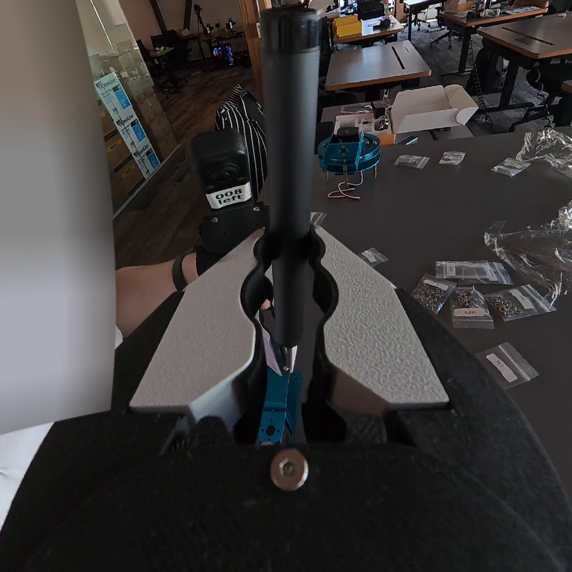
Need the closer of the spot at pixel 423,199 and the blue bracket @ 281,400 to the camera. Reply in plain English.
The closer one is the blue bracket @ 281,400.
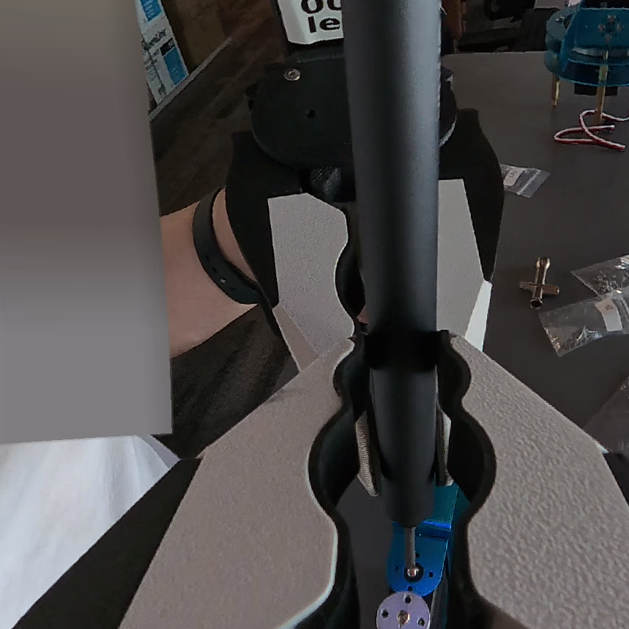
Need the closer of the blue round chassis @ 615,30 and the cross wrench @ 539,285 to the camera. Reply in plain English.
The closer one is the cross wrench.
